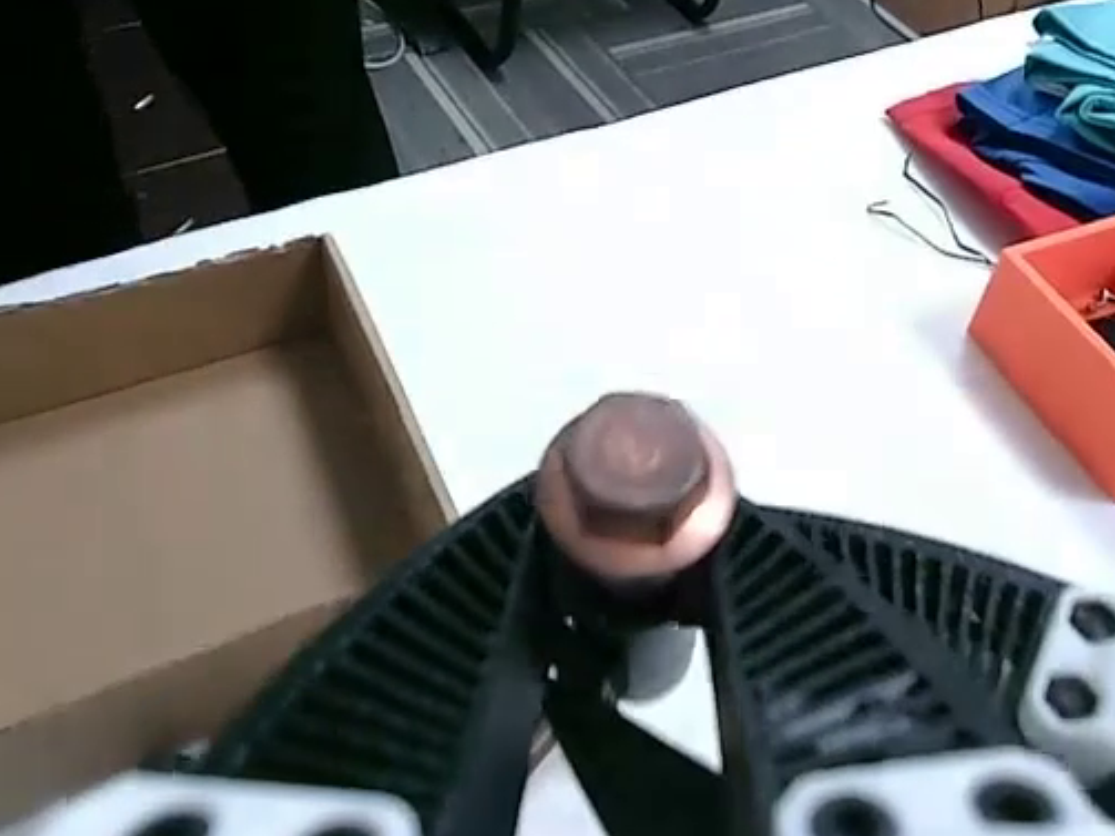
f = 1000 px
Question: Teleop here, how wide is the bolt located at (632, 451) so I can set the jaws?
Answer: My estimate is 0.016 metres.

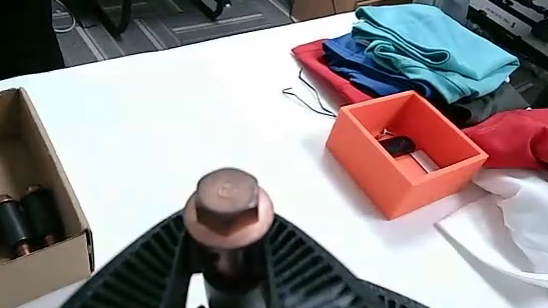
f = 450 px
Question: Teleop here, how wide is the box located at (396, 183) so I can set the jaws?
Answer: My estimate is 0.115 metres.

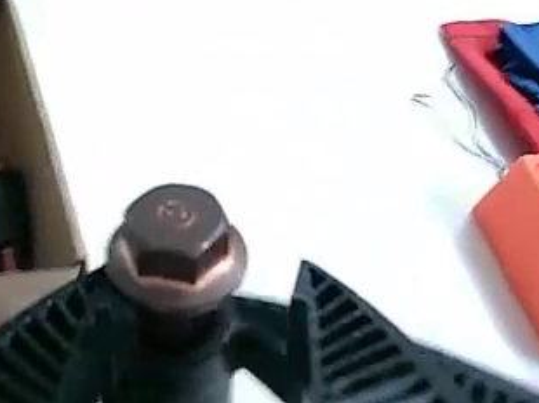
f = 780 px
Question: Teleop here, how wide is the copper-coloured hex-head metal bolt located at (178, 259) so I can set the jaws?
Answer: My estimate is 0.021 metres.

